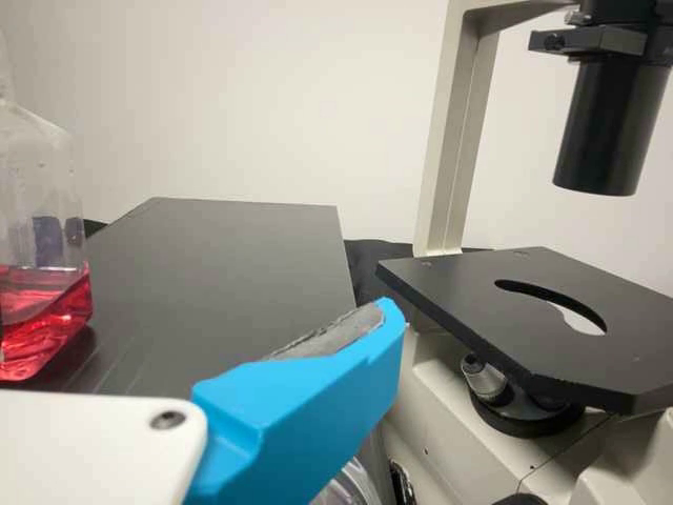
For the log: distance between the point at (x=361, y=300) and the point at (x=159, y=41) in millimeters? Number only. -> 681
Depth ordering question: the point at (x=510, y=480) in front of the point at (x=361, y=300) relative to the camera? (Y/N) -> Y
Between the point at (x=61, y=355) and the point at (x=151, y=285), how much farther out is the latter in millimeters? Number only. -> 93
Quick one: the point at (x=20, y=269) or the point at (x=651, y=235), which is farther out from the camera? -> point at (x=651, y=235)
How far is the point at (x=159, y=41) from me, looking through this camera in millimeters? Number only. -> 936
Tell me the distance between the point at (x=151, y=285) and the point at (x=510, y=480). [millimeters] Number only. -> 278
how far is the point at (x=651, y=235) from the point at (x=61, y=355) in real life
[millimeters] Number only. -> 1187
